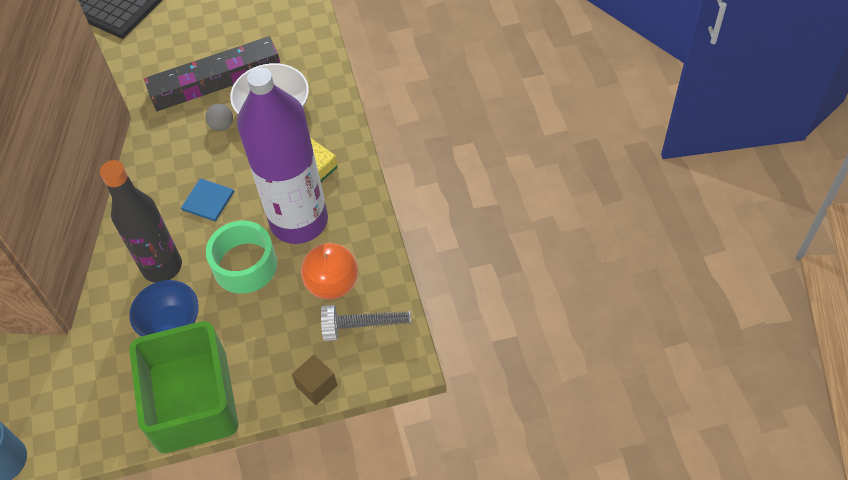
How far into the scene is the bin at (182, 387), counting from the camera (m)? Just the number. -> 1.33
How far into the scene is the bowl at (163, 307), counting from the camera (m)? Just the number. -> 1.40
How far into the scene is point (465, 257), counting from the camera (m)? Just the number. -> 2.19
How far into the scene is the tile at (207, 199), counting from the camera (m)? Just the number. -> 1.49
